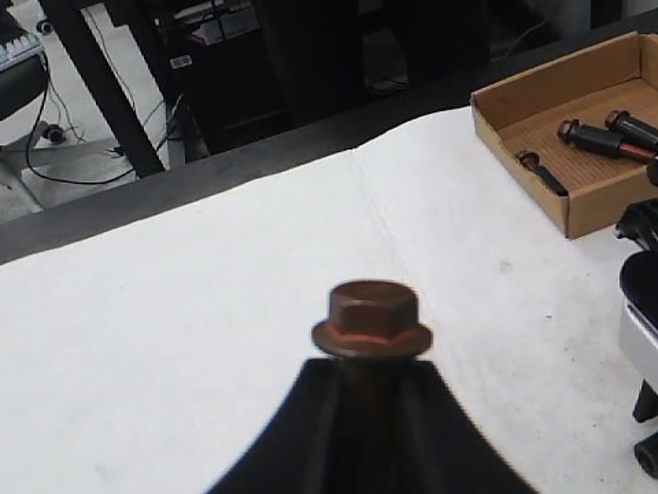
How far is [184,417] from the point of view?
42.1 centimetres

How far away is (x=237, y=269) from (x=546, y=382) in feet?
0.78

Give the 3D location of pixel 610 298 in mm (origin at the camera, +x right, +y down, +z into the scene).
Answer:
(170, 31, 406)

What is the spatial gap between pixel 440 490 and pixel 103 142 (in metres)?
2.16

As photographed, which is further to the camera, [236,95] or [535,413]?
[236,95]

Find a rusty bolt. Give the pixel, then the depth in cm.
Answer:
(370, 321), 10.9 cm

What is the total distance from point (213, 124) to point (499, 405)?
1480 mm

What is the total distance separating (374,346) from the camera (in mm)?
108

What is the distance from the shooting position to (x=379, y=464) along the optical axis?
0.361 ft

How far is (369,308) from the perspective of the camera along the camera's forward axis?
0.11 meters

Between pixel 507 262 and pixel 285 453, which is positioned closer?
pixel 285 453

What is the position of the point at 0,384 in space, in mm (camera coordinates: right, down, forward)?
(-223, 93, 480)

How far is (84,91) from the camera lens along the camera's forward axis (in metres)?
2.44

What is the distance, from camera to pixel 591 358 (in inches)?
14.97

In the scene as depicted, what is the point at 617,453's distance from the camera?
339 mm

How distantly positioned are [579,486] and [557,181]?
0.23 metres

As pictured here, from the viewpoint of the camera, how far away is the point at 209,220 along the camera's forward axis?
0.56m

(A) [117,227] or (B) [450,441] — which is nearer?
(B) [450,441]
